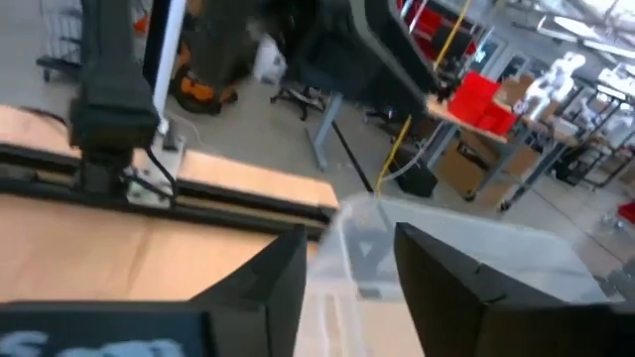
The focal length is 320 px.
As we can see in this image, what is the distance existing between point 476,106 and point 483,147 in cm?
88.9

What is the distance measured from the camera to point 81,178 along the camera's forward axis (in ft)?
1.268

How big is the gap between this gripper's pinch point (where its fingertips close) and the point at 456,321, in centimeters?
4.8

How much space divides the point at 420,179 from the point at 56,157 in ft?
9.217

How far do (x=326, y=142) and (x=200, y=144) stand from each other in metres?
1.249

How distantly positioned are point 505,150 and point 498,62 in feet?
7.347

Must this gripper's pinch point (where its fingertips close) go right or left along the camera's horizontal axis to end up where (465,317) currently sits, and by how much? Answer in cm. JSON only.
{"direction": "right", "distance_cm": 1.9}

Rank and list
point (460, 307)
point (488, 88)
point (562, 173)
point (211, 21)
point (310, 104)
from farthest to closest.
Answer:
point (562, 173) > point (310, 104) > point (488, 88) > point (211, 21) > point (460, 307)

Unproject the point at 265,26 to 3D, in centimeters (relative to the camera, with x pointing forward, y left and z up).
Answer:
(13.5, 2.2, 6.5)

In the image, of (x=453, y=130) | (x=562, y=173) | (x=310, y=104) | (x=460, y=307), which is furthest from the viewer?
(x=562, y=173)

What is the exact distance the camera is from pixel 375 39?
170 millimetres

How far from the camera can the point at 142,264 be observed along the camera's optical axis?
0.362 metres

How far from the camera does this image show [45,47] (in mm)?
2070

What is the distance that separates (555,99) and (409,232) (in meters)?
3.367

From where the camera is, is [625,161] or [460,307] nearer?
[460,307]

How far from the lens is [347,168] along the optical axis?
277.0 centimetres

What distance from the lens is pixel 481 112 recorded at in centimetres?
245.7

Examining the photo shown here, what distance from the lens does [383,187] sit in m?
2.751

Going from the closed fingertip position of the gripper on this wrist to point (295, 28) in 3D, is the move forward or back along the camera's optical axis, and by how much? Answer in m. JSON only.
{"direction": "forward", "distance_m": 0.049}

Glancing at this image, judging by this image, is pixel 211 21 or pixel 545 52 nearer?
pixel 211 21

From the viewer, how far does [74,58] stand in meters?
2.073

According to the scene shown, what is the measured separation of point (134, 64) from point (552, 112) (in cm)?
342.6

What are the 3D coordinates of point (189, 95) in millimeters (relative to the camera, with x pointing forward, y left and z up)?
(2488, 1010, 663)

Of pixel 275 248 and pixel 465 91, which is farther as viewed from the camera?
pixel 465 91

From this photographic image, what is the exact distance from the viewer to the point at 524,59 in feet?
14.708

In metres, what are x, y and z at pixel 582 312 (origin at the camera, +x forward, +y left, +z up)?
(0.038, -0.032, -0.016)

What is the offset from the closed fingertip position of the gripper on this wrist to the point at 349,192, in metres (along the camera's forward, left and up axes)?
(2.359, -0.230, -0.076)
